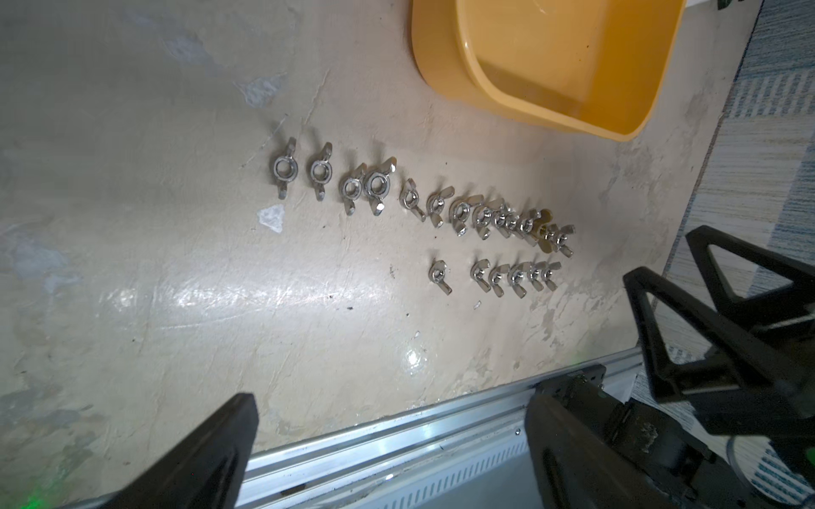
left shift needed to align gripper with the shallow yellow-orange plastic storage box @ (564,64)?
Nope.
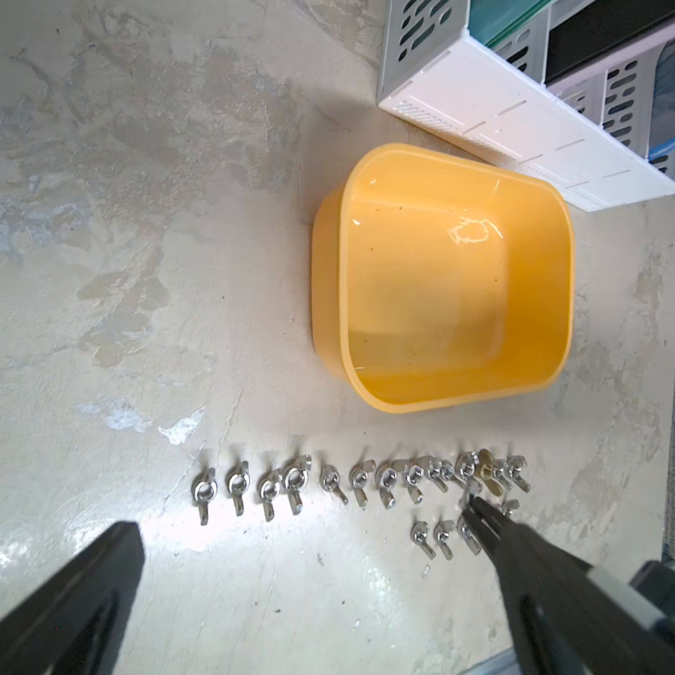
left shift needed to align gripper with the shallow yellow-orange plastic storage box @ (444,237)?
Nope.
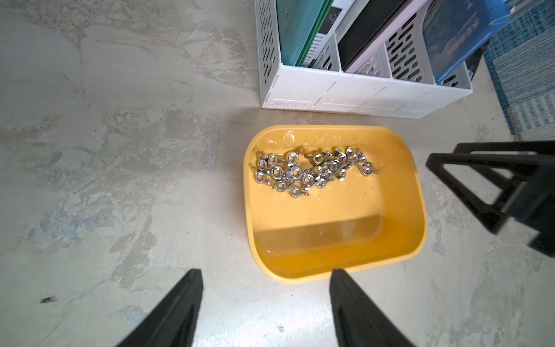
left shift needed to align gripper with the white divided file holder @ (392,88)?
Nope.
